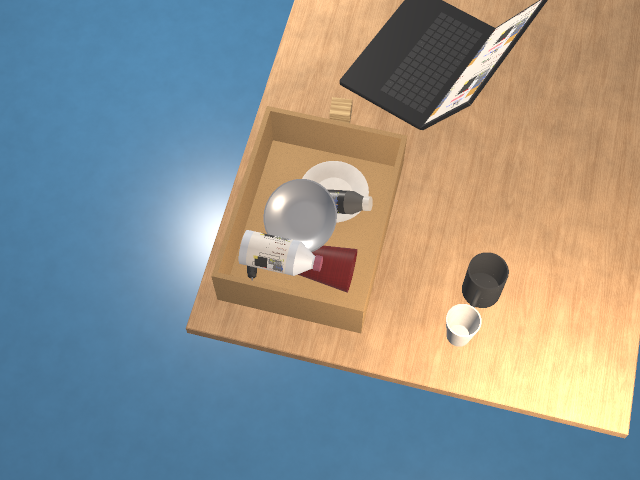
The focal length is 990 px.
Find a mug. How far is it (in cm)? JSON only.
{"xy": [486, 276], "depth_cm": 201.7}
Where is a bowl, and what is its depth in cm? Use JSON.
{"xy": [301, 213], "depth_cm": 198.3}
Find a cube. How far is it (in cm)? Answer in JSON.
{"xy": [341, 109], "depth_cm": 214.5}
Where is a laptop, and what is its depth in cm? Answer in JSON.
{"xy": [432, 60], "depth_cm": 224.0}
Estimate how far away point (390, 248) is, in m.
2.050
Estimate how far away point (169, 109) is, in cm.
329.7
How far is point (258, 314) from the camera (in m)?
1.987
